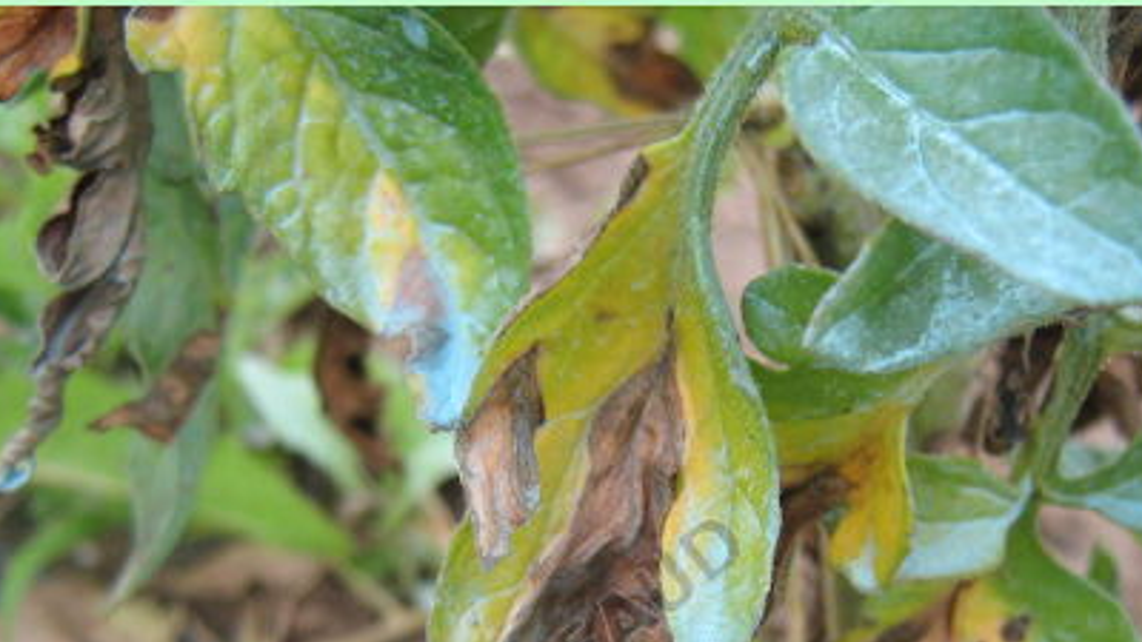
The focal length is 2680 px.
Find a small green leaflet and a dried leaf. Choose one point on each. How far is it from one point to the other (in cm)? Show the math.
Small green leaflet: pixel (364, 164), depth ≈ 30.0 cm
Dried leaf: pixel (84, 223), depth ≈ 32.2 cm
Difference in the image plane ≈ 3.6 cm
Depth difference = 32.2 − 30.0 = 2.2 cm
Straight-line distance = √(difference in the image plane² + depth difference²) = √(3.6² + 2.2²) = 4.2 cm
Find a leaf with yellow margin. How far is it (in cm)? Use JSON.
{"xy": [603, 515], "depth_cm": 29.2}
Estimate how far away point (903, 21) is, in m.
0.262
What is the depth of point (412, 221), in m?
0.298
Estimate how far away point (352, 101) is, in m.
0.303
